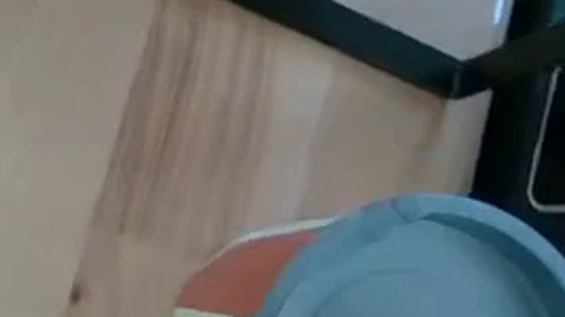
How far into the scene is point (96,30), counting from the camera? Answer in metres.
~0.144 metres
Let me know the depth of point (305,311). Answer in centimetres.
~11.1 centimetres
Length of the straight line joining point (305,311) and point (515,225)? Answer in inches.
~1.4 inches
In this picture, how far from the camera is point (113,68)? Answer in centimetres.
~14.5 centimetres
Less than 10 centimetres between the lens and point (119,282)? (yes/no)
no
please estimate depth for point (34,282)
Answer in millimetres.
~133 millimetres
